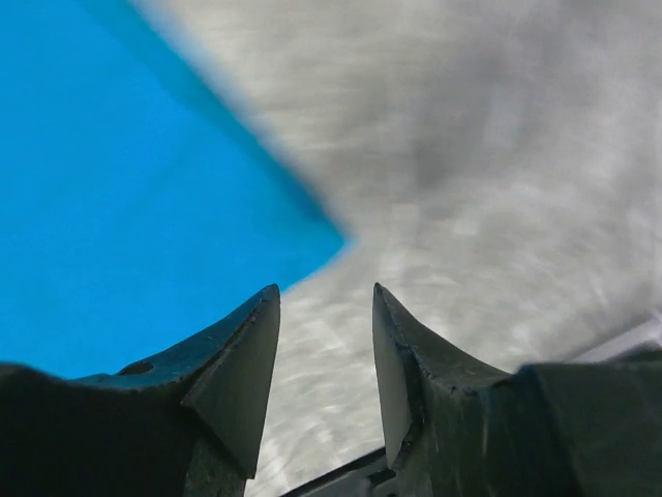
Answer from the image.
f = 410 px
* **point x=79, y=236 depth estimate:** 0.182 meters
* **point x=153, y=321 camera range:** 0.205 meters
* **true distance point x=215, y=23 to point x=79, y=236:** 0.111 meters
